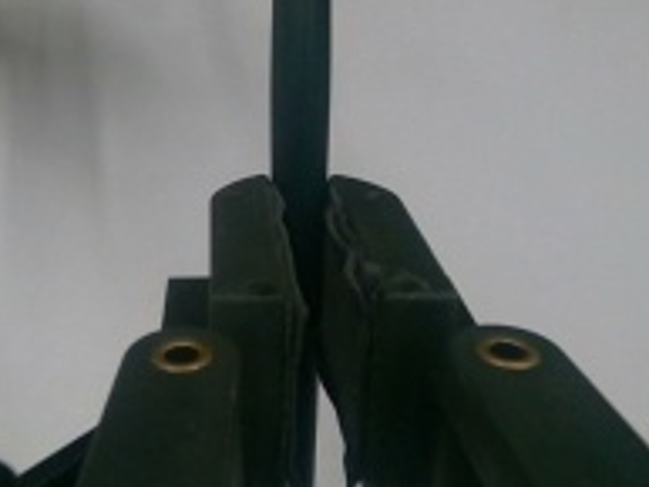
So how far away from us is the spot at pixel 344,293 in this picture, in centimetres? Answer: 8.1 cm
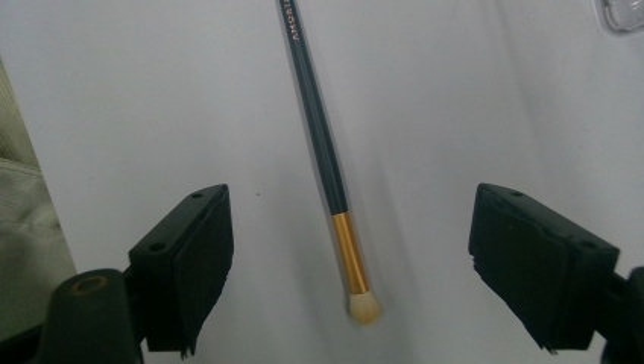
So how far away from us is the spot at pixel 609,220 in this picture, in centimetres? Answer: 13.8 cm
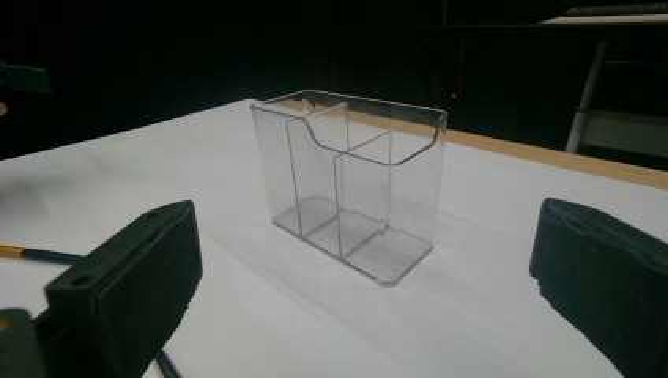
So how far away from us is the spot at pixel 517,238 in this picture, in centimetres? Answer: 25.8 cm
